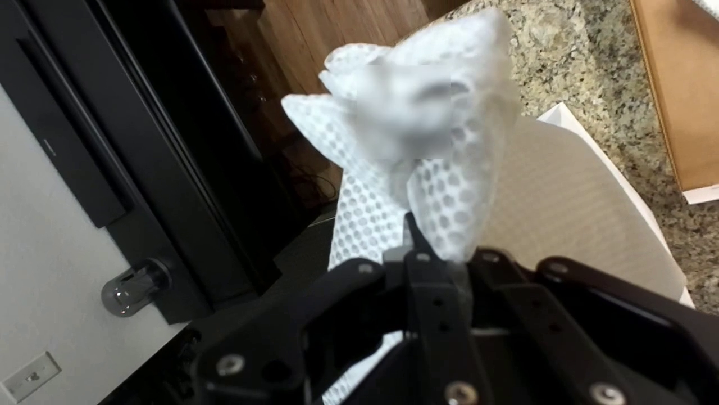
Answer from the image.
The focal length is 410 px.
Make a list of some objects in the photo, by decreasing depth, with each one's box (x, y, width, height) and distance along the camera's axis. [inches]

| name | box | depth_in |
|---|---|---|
| white light switch | [2, 352, 59, 51] | 43.6 |
| brown cardboard box | [630, 0, 89, 204] | 21.6 |

